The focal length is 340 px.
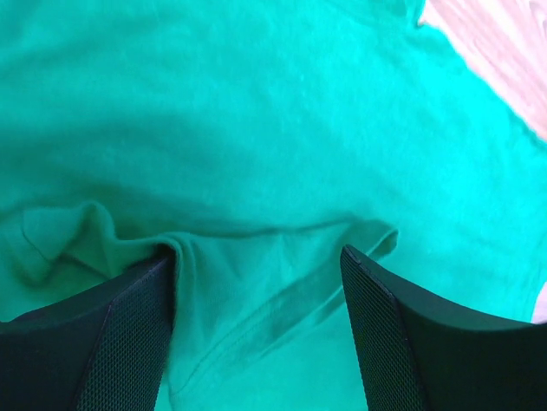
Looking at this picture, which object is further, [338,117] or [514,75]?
[514,75]

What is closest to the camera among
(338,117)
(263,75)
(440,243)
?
(263,75)

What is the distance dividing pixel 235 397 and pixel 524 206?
0.374 m

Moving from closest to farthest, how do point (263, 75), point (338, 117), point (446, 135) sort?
point (263, 75), point (338, 117), point (446, 135)

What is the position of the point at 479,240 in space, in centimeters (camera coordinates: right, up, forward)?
(21.1, -3.6, 34.2)

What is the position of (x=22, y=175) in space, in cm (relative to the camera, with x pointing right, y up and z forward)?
(-10.1, 1.2, 13.6)

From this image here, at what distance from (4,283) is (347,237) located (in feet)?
0.627

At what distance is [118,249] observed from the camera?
15.7 cm

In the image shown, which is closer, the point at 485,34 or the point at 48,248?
the point at 48,248

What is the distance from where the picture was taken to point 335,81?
21.1 cm

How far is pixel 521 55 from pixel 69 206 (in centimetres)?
40.1

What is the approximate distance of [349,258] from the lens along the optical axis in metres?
0.135

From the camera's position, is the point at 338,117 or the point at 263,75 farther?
the point at 338,117

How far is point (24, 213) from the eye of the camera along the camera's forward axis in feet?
0.457

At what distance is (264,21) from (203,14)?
0.034 metres

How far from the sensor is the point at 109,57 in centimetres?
14.3

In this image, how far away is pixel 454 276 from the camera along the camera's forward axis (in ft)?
1.077

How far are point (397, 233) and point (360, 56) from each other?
133 mm

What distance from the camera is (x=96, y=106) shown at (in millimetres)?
143

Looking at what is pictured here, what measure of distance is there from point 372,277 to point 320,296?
0.134m

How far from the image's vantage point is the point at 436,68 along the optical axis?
10.20 inches

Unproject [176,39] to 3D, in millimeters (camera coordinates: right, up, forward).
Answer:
(-45, 77, 157)

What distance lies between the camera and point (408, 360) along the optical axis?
0.244 ft
